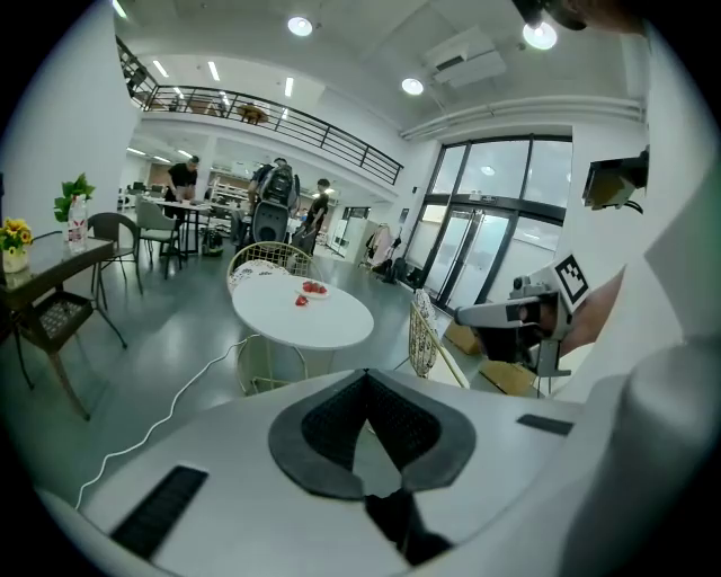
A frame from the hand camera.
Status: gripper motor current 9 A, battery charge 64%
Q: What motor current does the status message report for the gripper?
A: 9 A
Q: Distance of pixel (506, 290) from the lens, in feet? Roughly is fine.
A: It's roughly 8 feet from the lens.
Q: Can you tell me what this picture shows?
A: A wide-angle view of a bright, high-ceilinged indoor space with a dark gripper in the foreground, a round white table holding some red items, several chairs, and a few people standing in the background.
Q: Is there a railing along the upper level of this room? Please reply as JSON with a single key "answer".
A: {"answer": "yes"}
Q: What's the 3D distance the strawberry located at (301, 301) to pixel (398, 180), in feet? Roughly is fine.
A: I get 19 feet.
Q: I'm trying to figure out how much farther back pixel (414, 260) is than the strawberry located at (301, 301). Any idea, in feet? Roughly is fine.
A: Around 13 feet, I think.
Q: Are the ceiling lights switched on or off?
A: Switched on
